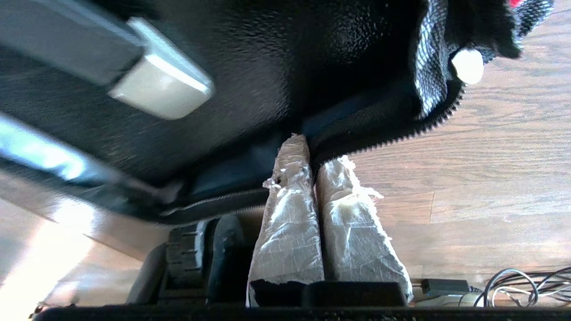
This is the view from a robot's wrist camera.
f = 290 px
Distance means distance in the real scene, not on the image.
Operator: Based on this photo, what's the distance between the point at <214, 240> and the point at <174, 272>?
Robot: Close to 6.9 centimeters.
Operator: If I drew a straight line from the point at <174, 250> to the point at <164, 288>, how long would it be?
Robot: My estimate is 5.2 centimeters.
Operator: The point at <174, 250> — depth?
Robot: It's about 41.9 centimeters away.
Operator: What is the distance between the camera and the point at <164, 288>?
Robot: 40.5 centimeters or so.
